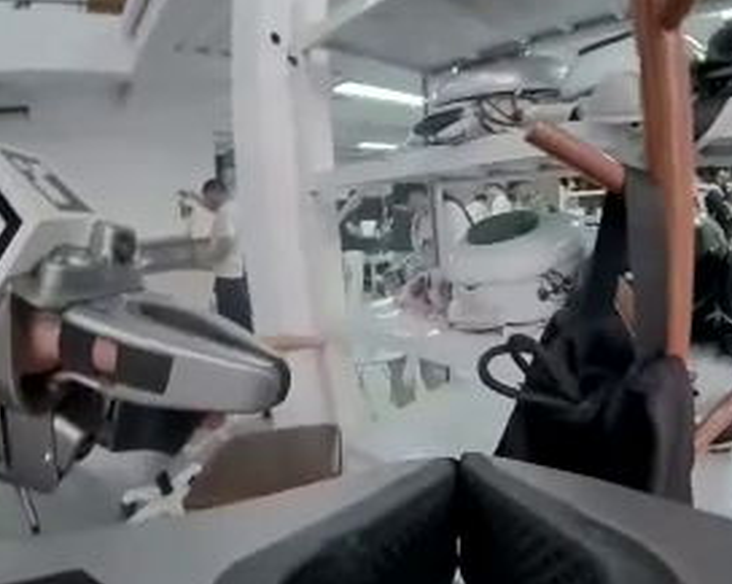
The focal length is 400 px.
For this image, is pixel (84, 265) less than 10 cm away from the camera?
no
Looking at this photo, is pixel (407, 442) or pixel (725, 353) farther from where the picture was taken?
pixel (407, 442)
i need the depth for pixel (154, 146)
383.2 cm
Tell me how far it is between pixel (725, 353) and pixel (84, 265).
85.7 cm
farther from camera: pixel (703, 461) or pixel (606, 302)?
pixel (703, 461)
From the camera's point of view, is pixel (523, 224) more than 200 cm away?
no
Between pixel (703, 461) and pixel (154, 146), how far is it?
465.6 cm
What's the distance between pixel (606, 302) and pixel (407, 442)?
129.1 cm
